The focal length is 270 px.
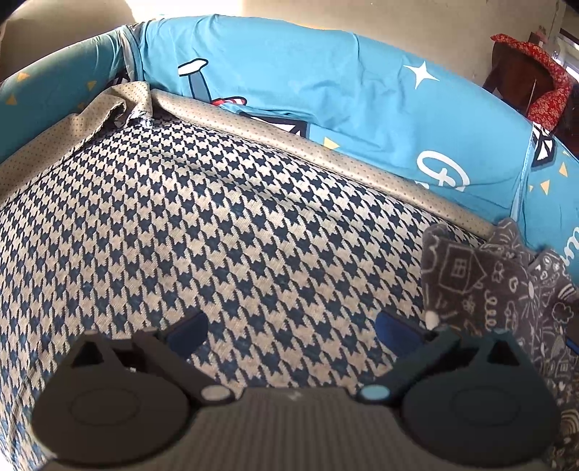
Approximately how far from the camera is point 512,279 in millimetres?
178

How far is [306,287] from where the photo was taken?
0.23 m

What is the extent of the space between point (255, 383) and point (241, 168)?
23.4 cm

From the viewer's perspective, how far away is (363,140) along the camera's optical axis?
1.054 ft

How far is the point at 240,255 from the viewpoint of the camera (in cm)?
23.5

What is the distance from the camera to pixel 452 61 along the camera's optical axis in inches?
33.70

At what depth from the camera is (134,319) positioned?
0.18 m

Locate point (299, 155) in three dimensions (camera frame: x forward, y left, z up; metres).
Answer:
(0.327, -0.005, 0.117)

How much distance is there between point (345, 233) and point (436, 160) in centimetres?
16.9

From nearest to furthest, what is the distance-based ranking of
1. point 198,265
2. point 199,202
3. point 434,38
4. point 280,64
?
1. point 198,265
2. point 199,202
3. point 280,64
4. point 434,38

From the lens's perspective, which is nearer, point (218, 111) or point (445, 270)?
point (445, 270)

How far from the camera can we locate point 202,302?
0.20 m

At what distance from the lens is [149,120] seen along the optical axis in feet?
1.04

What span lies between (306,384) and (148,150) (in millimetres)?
319

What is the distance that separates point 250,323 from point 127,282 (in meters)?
0.11

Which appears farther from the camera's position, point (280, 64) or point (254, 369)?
point (280, 64)

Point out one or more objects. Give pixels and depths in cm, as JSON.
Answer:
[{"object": "bright blue cushion", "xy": [325, 72], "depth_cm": 29.2}, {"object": "houndstooth cover", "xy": [217, 224], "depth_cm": 24.9}]

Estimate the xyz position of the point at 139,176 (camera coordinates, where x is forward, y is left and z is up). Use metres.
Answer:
(0.265, 0.180, 0.083)
